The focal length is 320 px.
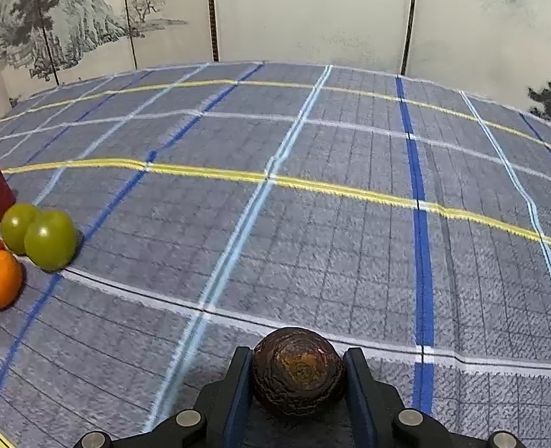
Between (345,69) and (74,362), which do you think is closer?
(74,362)

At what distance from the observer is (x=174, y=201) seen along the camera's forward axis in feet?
0.69

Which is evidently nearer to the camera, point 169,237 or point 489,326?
point 489,326

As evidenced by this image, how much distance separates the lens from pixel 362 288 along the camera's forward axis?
0.15m

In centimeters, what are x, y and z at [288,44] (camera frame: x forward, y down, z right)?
(74.7, -46.8, 2.6)

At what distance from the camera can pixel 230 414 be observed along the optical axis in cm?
7.4

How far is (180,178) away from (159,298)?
0.349 feet

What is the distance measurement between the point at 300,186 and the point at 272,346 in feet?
0.43

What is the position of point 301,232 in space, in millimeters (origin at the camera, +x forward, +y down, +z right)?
(183, 5, 15)

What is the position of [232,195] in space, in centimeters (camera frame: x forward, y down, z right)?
(21.2, -1.9, -2.9)

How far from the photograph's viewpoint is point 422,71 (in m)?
0.68

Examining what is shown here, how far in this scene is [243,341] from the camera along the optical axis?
134 millimetres

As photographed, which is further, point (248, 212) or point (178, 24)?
point (178, 24)

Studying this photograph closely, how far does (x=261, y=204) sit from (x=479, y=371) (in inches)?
6.15

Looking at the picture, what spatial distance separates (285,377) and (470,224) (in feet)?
0.54

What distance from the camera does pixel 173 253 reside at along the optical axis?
17.5 centimetres

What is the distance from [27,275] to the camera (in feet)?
0.55

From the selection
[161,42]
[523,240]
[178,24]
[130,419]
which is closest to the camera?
[130,419]

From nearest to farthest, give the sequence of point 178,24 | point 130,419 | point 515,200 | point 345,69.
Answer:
1. point 130,419
2. point 515,200
3. point 345,69
4. point 178,24

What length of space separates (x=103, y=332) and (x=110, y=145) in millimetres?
218

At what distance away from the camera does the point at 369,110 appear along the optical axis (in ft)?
1.06

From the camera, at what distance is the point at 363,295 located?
5.87 inches

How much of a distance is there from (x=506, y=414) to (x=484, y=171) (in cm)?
20.8
